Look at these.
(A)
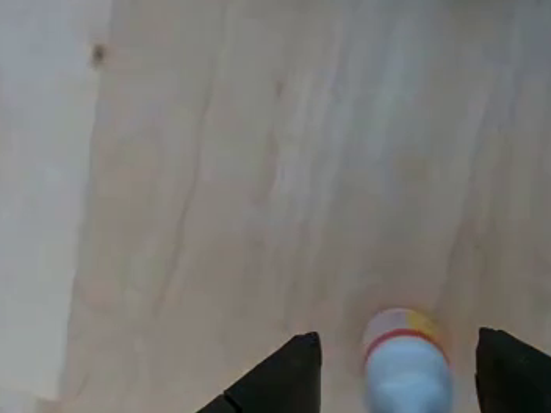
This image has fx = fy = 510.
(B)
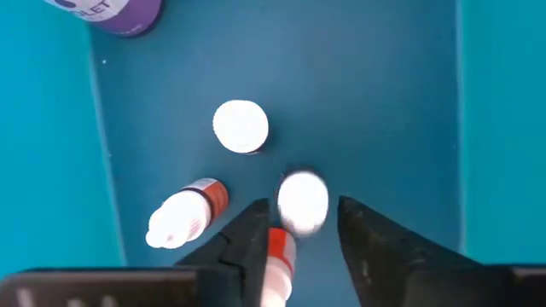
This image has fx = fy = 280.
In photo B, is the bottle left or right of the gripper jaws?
Left.

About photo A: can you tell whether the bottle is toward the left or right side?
Right.

